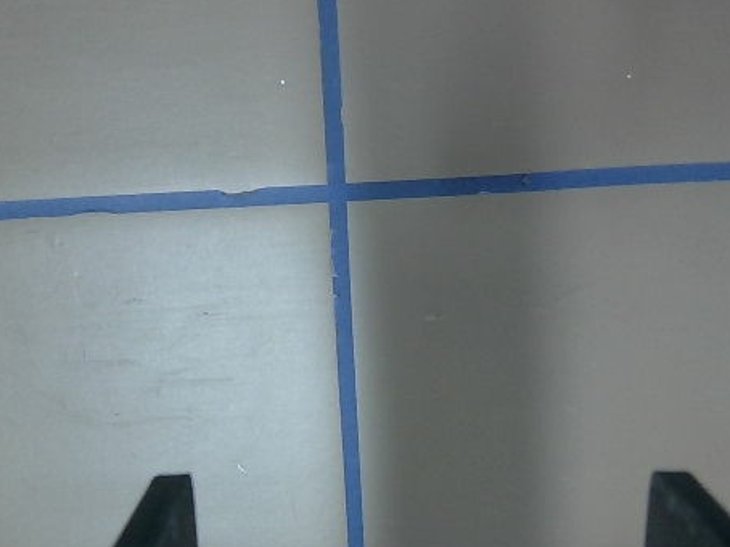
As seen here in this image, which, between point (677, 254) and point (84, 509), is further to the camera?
point (84, 509)

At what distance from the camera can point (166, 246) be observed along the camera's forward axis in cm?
41.8

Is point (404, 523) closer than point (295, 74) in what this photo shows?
No

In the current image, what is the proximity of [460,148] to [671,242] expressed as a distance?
0.420ft

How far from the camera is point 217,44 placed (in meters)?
0.395

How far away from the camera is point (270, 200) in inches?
16.24

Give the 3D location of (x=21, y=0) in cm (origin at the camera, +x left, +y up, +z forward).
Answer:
(17.5, 13.9, 39.1)

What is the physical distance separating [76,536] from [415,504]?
21.1 cm

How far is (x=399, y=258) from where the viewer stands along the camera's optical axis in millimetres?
419

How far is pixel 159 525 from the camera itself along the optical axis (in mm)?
121

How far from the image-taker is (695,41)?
394 mm

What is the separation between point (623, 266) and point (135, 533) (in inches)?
13.95

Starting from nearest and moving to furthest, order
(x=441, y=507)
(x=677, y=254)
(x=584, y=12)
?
1. (x=584, y=12)
2. (x=677, y=254)
3. (x=441, y=507)

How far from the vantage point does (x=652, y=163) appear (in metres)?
0.407

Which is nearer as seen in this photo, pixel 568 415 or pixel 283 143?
pixel 283 143

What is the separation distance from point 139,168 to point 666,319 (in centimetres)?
30.5

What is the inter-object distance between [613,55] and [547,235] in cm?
9.8

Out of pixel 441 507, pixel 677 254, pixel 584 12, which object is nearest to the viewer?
pixel 584 12

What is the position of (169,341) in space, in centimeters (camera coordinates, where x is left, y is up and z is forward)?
(11.2, -3.9, 43.1)

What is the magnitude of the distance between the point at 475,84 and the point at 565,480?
0.237 m

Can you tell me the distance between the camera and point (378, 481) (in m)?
0.449

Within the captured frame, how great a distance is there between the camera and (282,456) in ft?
1.462

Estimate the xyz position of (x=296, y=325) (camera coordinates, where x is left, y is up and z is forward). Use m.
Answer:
(0.039, -0.030, 0.428)
